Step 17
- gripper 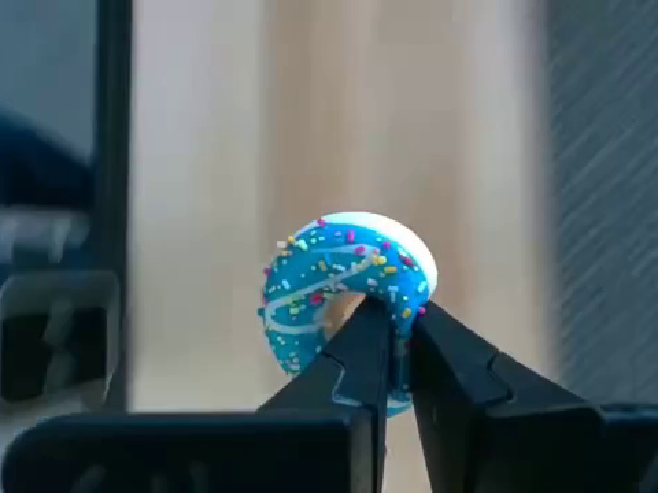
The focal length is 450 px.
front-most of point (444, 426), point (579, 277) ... Point (444, 426).
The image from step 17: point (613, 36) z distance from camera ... 0.134 m.
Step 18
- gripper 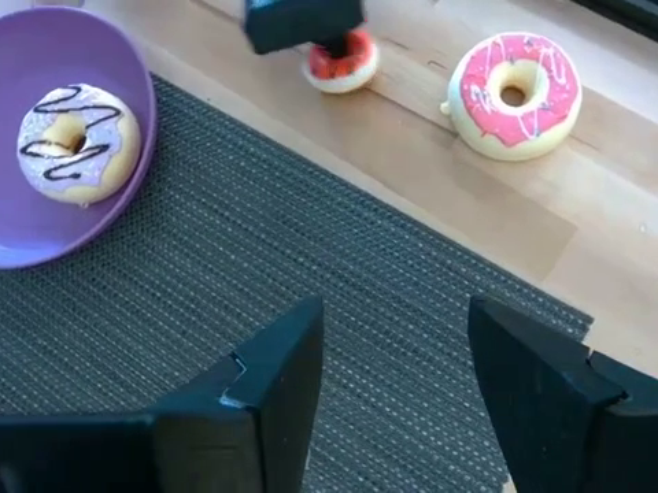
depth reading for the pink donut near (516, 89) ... 0.287 m.
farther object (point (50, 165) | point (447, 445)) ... Point (50, 165).
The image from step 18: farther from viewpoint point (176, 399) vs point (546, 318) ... Point (546, 318).
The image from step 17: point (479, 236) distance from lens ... 0.147 m.
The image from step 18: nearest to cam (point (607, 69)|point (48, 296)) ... Point (607, 69).
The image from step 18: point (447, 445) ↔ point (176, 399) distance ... 0.243 m.
